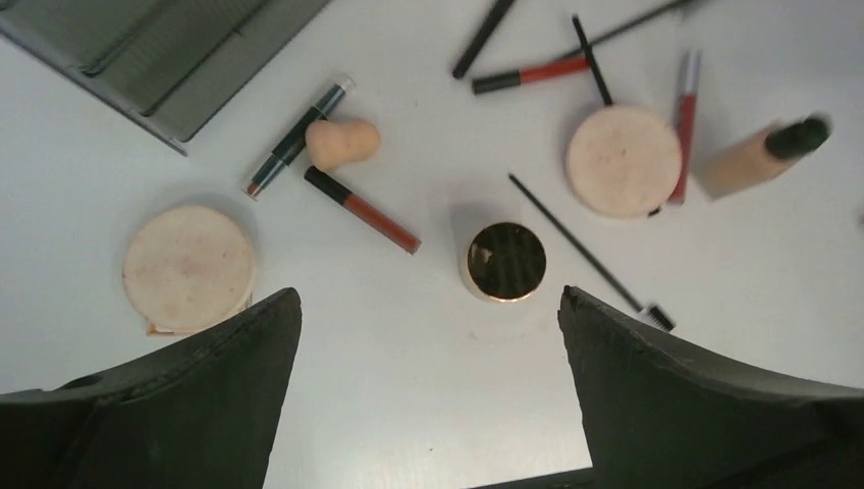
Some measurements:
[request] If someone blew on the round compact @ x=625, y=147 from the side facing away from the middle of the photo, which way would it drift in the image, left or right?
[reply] Left.
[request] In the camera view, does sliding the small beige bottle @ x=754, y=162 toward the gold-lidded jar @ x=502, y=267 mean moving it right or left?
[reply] Left.
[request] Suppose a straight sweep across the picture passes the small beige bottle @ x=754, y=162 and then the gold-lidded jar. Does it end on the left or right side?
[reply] Left.
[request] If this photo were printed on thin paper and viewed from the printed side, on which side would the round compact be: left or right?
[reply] Right.
